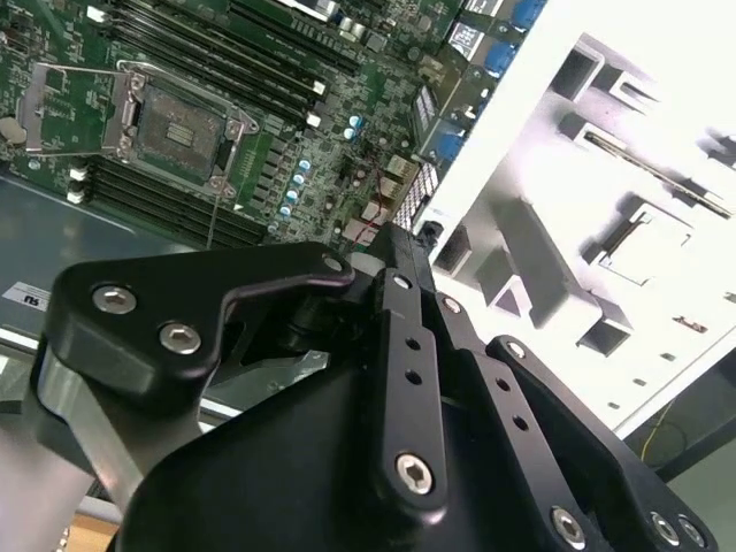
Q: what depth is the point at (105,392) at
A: 0.068 m
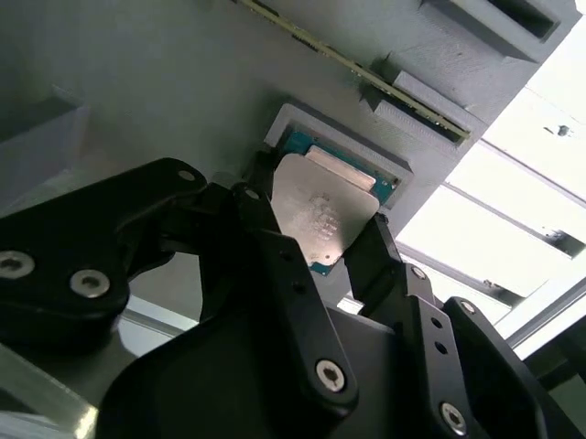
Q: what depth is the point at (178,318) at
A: 0.211 m
